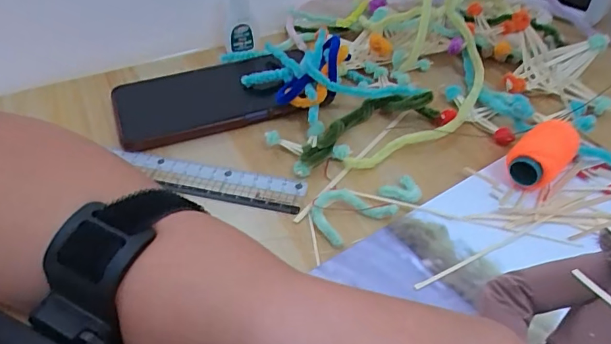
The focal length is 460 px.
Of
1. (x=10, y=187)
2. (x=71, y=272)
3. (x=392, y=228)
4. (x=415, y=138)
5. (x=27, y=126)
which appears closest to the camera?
(x=71, y=272)

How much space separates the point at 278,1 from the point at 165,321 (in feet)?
1.306

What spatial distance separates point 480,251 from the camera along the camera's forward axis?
263 millimetres

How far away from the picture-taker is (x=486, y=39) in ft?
1.375

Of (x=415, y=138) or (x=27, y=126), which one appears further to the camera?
(x=415, y=138)

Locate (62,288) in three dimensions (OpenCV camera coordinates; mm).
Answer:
(-99, 48, 189)

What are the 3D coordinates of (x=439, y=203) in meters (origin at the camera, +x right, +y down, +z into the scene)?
(0.084, 0.020, 0.290)

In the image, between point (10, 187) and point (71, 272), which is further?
point (10, 187)

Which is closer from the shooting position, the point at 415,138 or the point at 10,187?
the point at 10,187

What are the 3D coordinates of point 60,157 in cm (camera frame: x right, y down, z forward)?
(-11.7, -0.7, 22.2)

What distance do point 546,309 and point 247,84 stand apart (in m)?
0.258

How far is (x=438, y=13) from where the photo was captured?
426mm

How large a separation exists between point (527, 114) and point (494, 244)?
113 millimetres

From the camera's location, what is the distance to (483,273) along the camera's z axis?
25.5cm

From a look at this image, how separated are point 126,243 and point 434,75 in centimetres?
32.1

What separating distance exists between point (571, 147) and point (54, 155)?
0.975ft

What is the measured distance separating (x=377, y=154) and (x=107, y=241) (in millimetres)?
197

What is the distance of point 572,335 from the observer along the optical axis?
0.229 meters

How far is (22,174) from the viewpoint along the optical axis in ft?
0.691

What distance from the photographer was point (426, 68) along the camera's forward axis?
1.364 ft

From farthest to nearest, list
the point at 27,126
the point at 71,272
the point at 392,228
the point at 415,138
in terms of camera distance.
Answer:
the point at 415,138, the point at 392,228, the point at 27,126, the point at 71,272

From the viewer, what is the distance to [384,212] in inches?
11.29

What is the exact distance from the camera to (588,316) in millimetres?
236
